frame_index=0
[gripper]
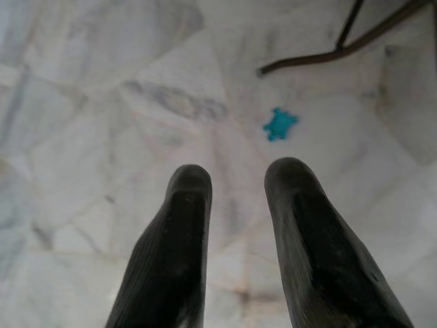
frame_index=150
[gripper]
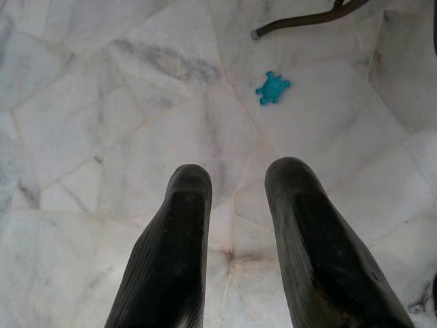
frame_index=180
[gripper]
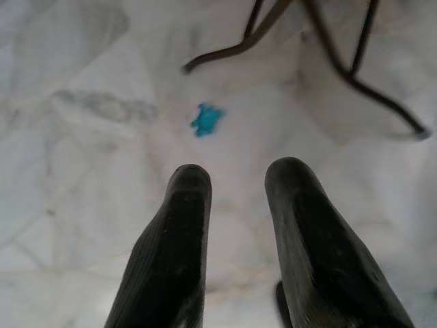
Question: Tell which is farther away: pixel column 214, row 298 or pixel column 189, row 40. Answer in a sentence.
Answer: When pixel column 214, row 298 and pixel column 189, row 40 are compared by camera distance, the farther is pixel column 189, row 40.

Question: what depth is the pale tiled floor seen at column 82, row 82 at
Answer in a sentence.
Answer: The camera is separated from the pale tiled floor seen at column 82, row 82 by 35.8 inches.

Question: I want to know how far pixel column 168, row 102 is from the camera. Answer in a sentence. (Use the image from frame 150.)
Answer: The distance from the camera to pixel column 168, row 102 is 32.3 inches.

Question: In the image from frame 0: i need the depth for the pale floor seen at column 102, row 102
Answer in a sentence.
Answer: The pale floor seen at column 102, row 102 has a depth from the camera of 36.9 inches.

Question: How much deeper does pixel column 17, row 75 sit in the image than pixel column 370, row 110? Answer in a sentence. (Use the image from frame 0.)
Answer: The range offset of pixel column 17, row 75 beyond pixel column 370, row 110 is 11.0 inches.

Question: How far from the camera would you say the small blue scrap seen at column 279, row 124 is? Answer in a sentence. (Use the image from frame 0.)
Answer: In camera coordinates, the small blue scrap seen at column 279, row 124 has a depth of 30.4 inches.

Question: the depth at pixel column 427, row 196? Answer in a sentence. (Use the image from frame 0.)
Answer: The z-distance from the camera to pixel column 427, row 196 is 27.0 inches.

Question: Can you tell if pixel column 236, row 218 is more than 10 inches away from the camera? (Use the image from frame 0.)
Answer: yes

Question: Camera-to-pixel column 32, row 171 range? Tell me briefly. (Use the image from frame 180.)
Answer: The depth of pixel column 32, row 171 is 34.8 inches.

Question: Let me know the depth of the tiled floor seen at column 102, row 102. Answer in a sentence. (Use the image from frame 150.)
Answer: The distance from the camera to the tiled floor seen at column 102, row 102 comes out to 34.3 inches.

